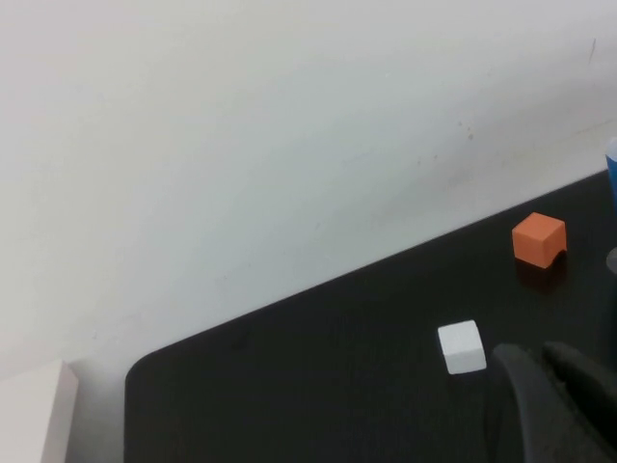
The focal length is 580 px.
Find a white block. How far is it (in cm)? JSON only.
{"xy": [37, 399], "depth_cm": 55.5}
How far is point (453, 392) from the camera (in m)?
0.498
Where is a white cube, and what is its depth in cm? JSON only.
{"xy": [459, 338], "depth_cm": 51.1}
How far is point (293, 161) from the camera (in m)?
0.595
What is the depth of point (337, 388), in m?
0.538
